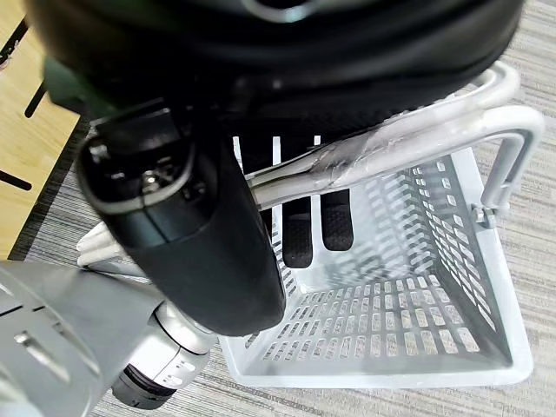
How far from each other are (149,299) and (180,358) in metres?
0.06

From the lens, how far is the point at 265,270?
79 mm

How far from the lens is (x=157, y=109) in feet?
0.17

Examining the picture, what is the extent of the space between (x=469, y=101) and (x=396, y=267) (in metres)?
0.41

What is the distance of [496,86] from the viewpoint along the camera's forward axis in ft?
0.23

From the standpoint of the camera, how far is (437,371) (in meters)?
0.24

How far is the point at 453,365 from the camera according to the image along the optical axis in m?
0.23

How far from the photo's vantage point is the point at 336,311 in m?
0.34

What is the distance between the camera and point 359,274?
1.482 feet

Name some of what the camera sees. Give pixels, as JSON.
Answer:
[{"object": "mesh walls", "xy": [452, 252]}]

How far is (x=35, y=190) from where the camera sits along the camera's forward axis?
1.889 ft

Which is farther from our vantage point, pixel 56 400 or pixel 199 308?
pixel 56 400

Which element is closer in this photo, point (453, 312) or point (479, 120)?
point (479, 120)

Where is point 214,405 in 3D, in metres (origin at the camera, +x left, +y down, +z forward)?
(0.139, 0.414, 0.577)

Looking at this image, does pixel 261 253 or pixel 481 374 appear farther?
pixel 481 374

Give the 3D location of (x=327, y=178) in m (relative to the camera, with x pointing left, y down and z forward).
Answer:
(-0.015, -0.012, 0.079)

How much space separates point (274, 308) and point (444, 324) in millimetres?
228

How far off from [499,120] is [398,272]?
40.6cm
